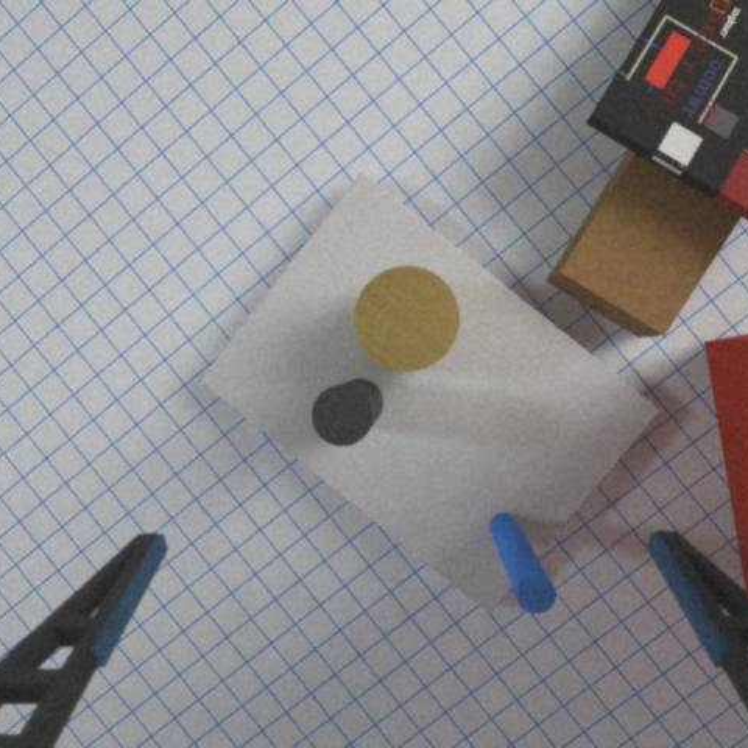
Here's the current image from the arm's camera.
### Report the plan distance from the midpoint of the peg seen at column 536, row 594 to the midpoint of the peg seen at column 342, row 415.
70 millimetres

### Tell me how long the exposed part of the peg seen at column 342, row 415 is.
45 millimetres

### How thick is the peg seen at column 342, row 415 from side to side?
18 millimetres

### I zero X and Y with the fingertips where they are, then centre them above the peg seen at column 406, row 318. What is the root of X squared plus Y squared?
49 millimetres

